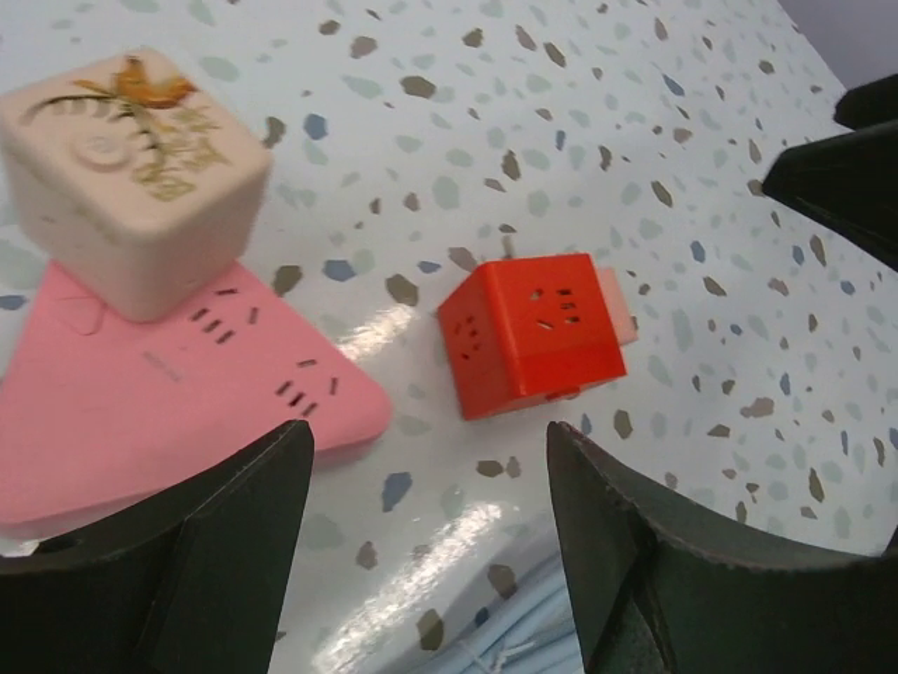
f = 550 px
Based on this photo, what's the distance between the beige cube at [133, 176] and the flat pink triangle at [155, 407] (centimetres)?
7.6

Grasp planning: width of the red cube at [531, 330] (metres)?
0.061

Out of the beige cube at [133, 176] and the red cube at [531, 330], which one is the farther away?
red cube

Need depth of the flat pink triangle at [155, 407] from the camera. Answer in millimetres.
183

